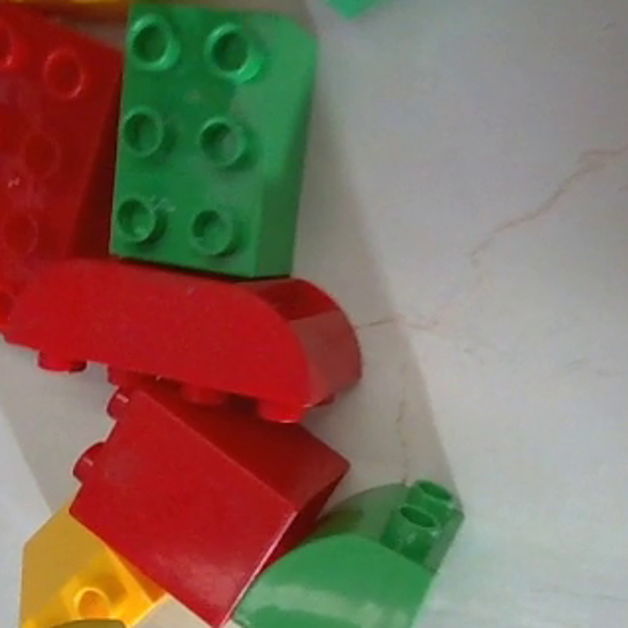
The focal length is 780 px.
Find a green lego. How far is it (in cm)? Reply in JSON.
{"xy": [218, 81], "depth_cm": 14.2}
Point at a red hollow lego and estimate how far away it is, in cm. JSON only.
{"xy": [267, 342], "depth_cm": 13.5}
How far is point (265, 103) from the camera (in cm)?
14.0
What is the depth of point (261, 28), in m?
0.139
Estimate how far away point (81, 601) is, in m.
0.154
